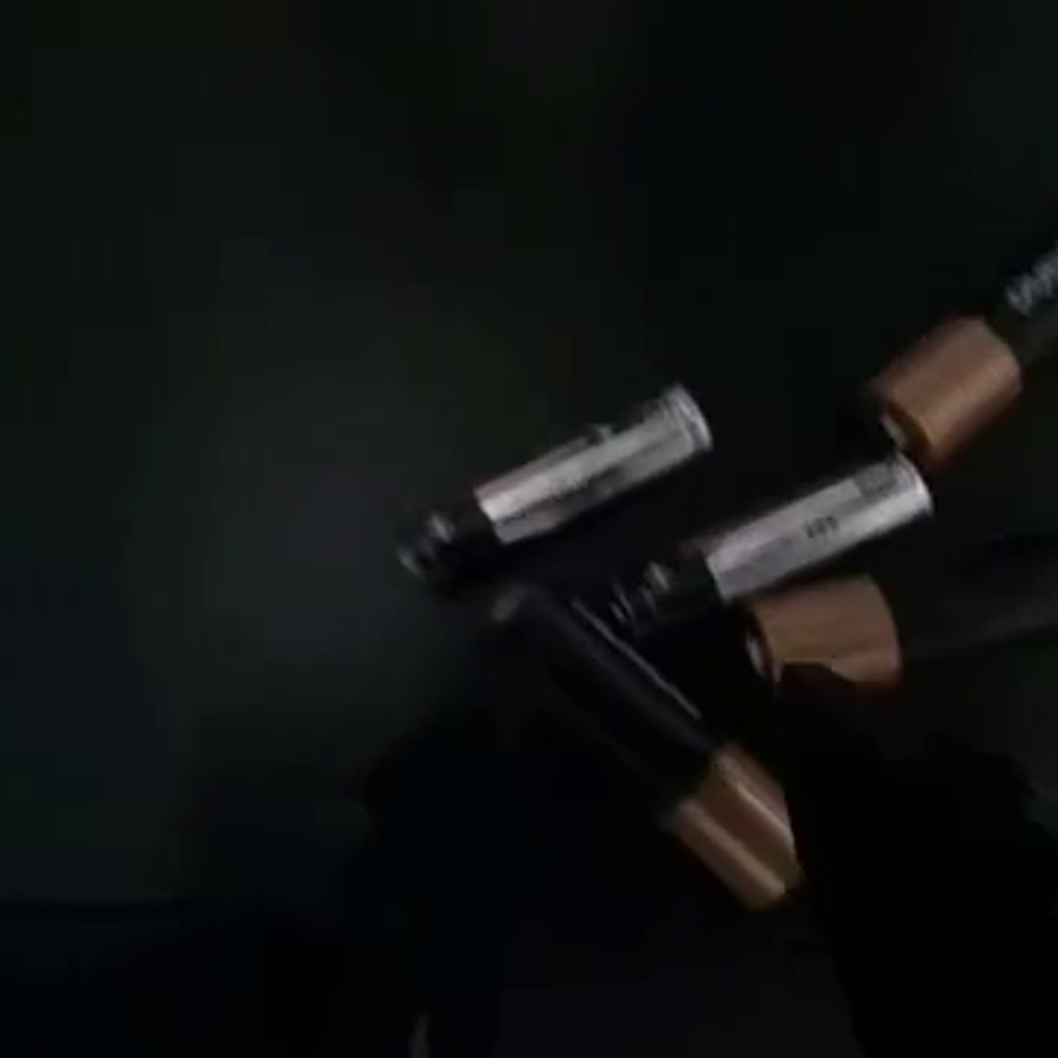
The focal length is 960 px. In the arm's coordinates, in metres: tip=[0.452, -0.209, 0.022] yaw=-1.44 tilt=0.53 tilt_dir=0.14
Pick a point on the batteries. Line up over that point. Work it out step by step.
Batteries: pixel (830, 630)
Where the gripper would land: (640, 697)
Gap right in the picture: about 0.024 m
Gap up in the picture: about 0.009 m
Picture right, in the arm's axes = (cos(yaw), sin(yaw)) = (cos(-1.44), sin(-1.44)) = (0.130, -0.991)
Picture up, in the arm's axes = (-sin(yaw), cos(yaw)) = (0.991, 0.130)
Move = gap right * picture right + gap up * picture up = 0.024 * (0.130, -0.991) + 0.009 * (0.991, 0.130) = (0.012, -0.023) m
Target = tip + move = (0.452, -0.209) + (0.012, -0.023) = (0.464, -0.232) m
Length of the move = sqrt(0.012^2 + (-0.023)^2) = 0.026 m
Lined up before moving (within 0.02 m)? 0.026 >= 0.02, so no
